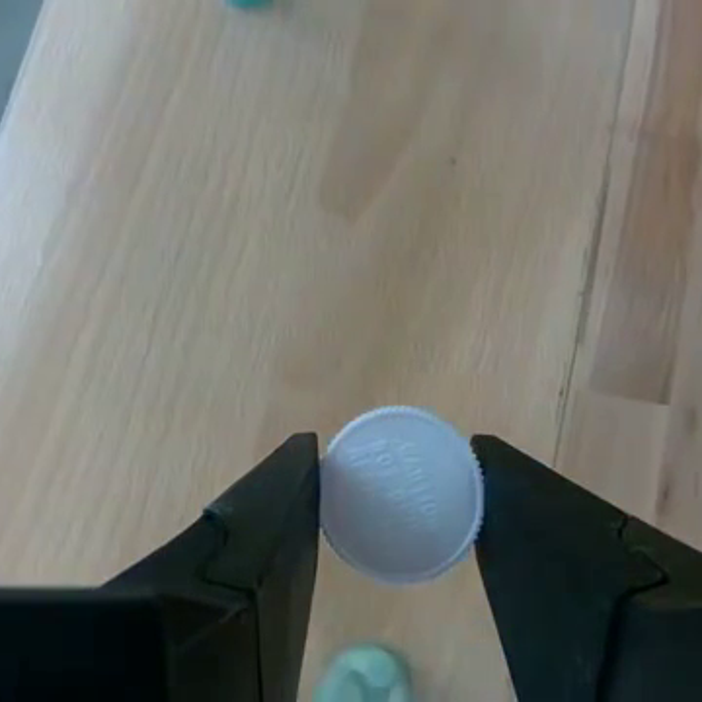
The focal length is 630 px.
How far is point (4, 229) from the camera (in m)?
0.206
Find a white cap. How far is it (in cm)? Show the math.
Pixel: (402, 474)
Endpoints: (401, 408), (401, 582)
Size in the image = 582 - 408 = 174 px
Real size ≈ 2.6 cm
Distance from the camera = focal length · real size / size in the image = 630 · 2.6 / 174 = 9.4 cm
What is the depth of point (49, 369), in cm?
19.4
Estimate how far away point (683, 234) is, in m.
0.317
